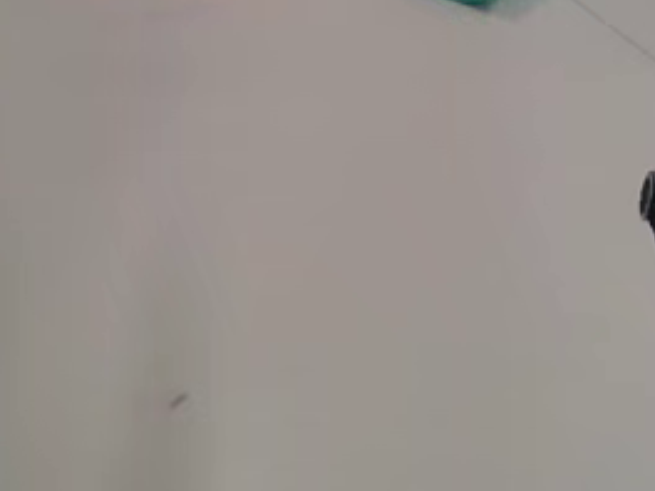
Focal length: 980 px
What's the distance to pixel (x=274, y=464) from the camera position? approx. 212 mm
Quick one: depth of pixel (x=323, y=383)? approx. 231 mm
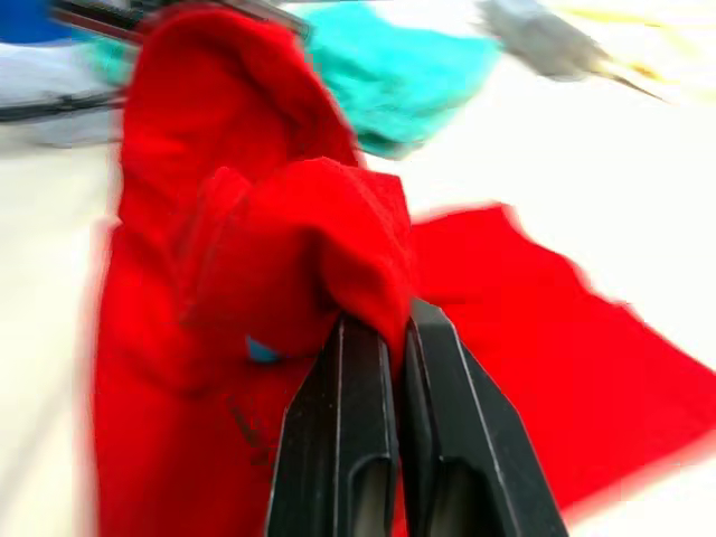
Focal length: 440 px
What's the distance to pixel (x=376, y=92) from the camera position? approx. 378 mm
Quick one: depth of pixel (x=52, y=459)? approx. 159 mm
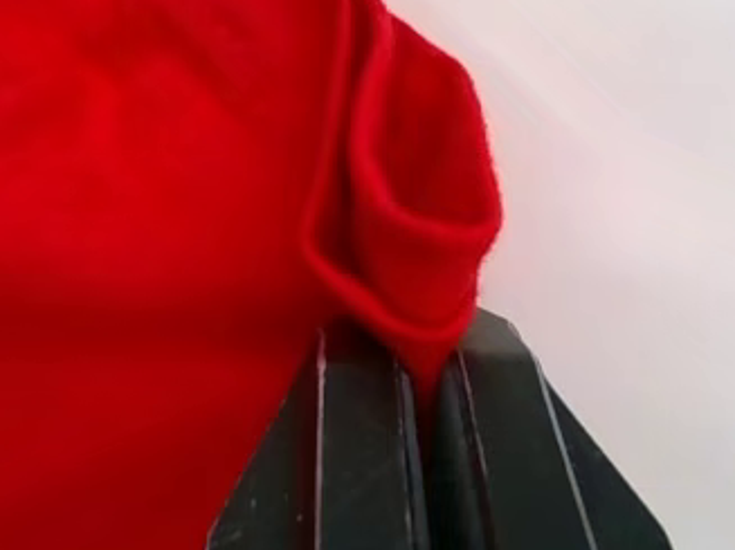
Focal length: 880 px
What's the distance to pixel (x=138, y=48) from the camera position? approx. 119 mm
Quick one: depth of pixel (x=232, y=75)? approx. 111 mm
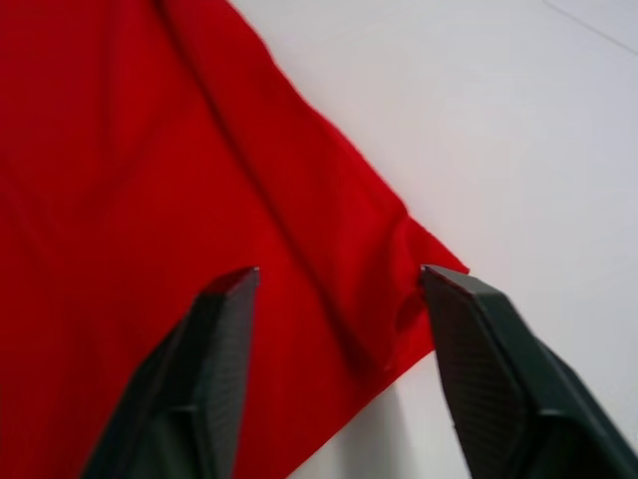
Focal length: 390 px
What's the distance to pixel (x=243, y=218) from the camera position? approx. 147 mm
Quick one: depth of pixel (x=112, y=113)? approx. 172 mm
